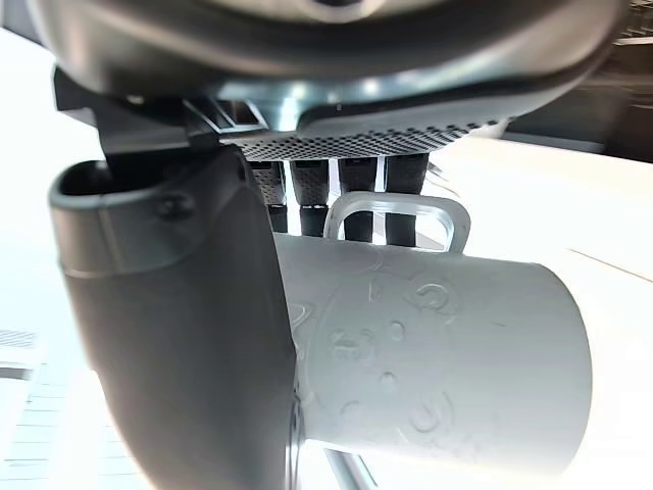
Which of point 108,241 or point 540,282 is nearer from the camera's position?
point 108,241

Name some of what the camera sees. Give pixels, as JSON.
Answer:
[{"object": "handle", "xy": [394, 219]}]

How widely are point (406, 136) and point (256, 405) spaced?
0.07m

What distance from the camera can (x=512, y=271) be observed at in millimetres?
84

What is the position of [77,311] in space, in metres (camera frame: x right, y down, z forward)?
(-0.040, 0.010, 0.047)

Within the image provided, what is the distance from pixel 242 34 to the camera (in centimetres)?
4.3

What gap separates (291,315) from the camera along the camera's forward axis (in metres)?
0.08

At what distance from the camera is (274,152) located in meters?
0.09

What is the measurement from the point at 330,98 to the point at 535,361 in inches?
2.97

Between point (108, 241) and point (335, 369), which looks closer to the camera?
point (108, 241)

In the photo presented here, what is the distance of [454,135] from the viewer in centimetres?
7.6

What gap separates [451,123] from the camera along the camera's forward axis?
6.6 centimetres

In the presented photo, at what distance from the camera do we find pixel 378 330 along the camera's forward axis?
0.259 feet

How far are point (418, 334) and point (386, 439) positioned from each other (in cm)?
2.6

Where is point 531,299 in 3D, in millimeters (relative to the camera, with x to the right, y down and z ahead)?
(52, 13, 80)

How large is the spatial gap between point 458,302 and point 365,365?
0.096 feet

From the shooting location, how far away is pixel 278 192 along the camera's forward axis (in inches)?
5.22
